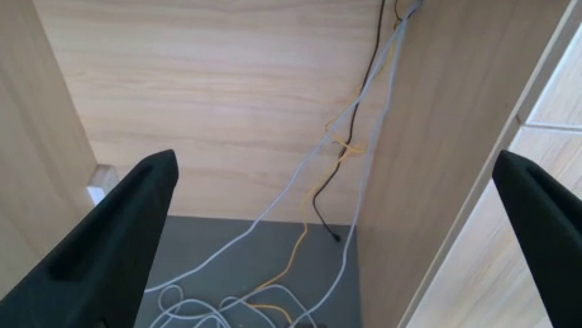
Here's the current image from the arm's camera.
The distance between the lens and the point at column 9, row 182 is 830 mm.
In the real scene, the point at column 71, row 157 and the point at column 9, row 182 are separated by 205 mm, point to point.
From where the picture was taken, the point at column 415, row 315 is about 687 mm away.
Relative to the camera, the point at column 278, row 300 sits at a depth of 1112 mm.
In terms of distance to the camera, between the point at column 486, row 251 and the point at column 182, row 139 the larger belongs to the point at column 182, row 139.
The camera sees the point at column 24, row 145 at a depth of 870 mm.
